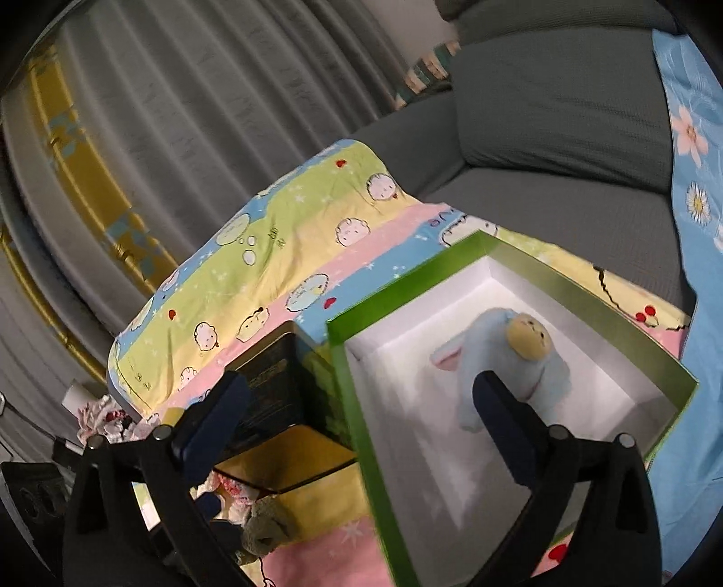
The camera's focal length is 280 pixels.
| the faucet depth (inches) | Can't see any faucet |
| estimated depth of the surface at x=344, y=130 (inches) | 39.4 |
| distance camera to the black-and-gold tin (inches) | 8.6 |
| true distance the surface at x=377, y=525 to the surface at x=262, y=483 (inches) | 6.6 |
